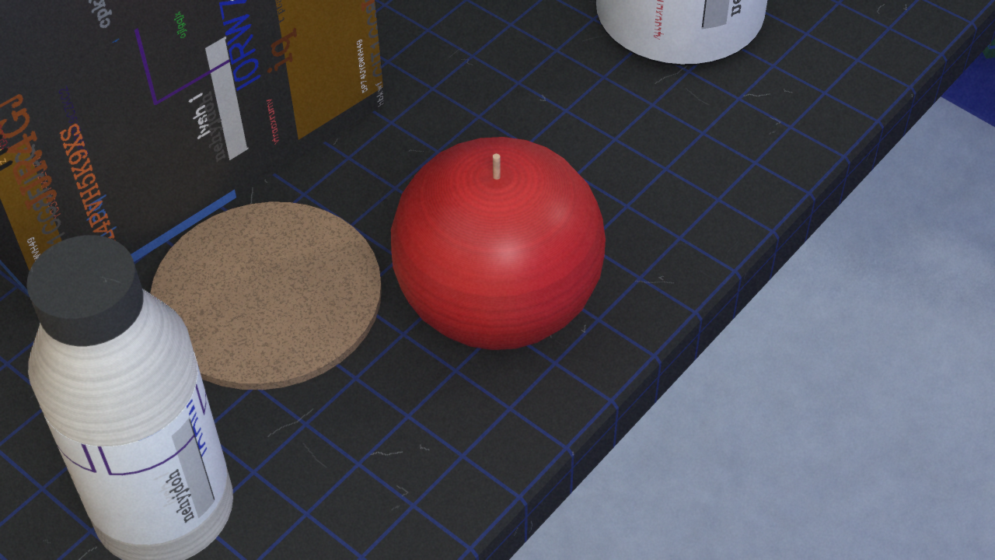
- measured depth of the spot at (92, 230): 569 millimetres
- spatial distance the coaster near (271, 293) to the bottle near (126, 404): 141 millimetres
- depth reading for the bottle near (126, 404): 446 millimetres
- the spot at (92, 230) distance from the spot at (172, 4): 94 millimetres
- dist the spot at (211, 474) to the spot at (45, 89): 140 millimetres
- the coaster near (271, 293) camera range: 582 millimetres
